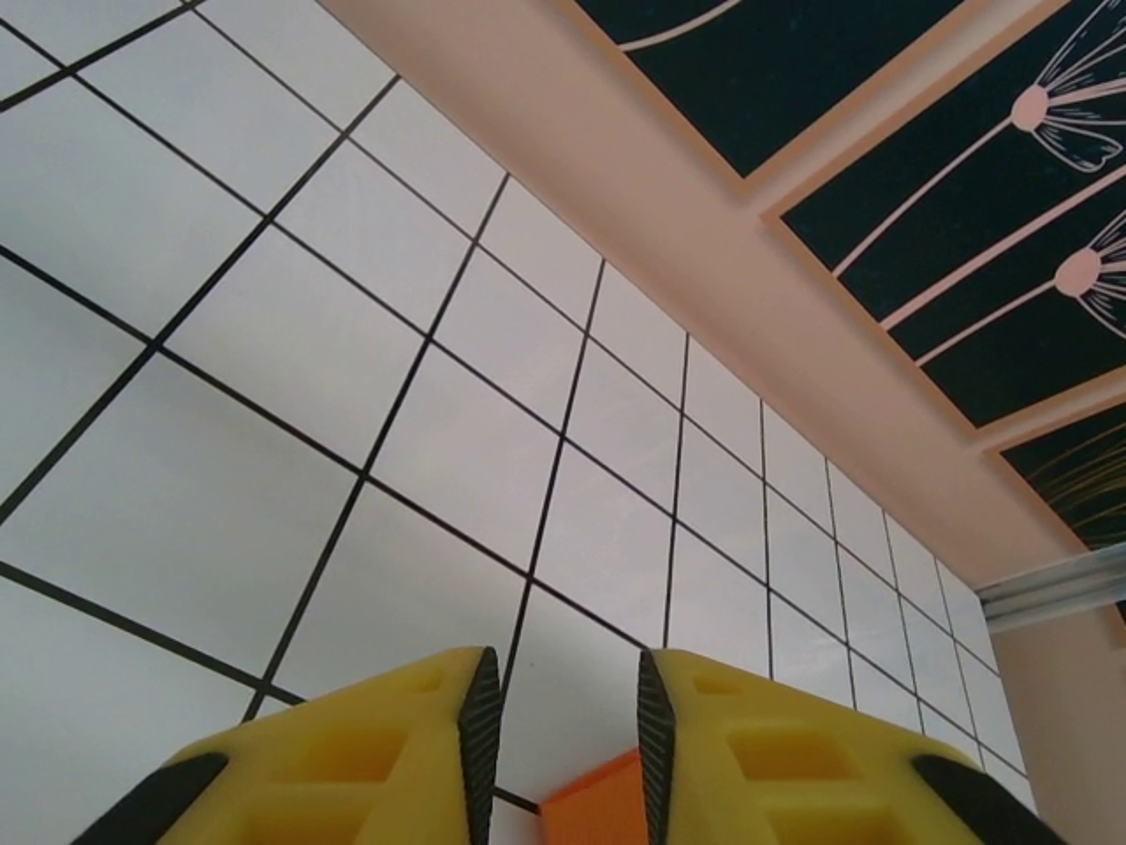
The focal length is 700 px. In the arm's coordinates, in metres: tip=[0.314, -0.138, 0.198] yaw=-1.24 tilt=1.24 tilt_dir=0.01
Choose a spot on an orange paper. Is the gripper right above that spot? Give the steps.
Orange paper: at (593, 814)
Where the gripper would land: (139, 828)
Error right in the image ≈ 0.180 m
Error up in the image ≈ 0.021 m
Image right, in the arm's axes = (cos(yaw), sin(yaw)) = (cos(-1.24), sin(-1.24)) = (0.325, -0.946)
Image up, in the arm's axes = (-sin(yaw), cos(yaw)) = (0.946, 0.325)
Move = error right · image right + error up · image up = 0.180 · (0.325, -0.946) + 0.021 · (0.946, 0.325) = (0.078, -0.163) m
Target = tip + move = (0.314, -0.138) + (0.078, -0.163) = (0.392, -0.301) m
Length of the move = √(0.078² + (-0.163)²) = 0.181 m
Lined up (within 0.02 m)? 0.181 ≥ 0.02, so no
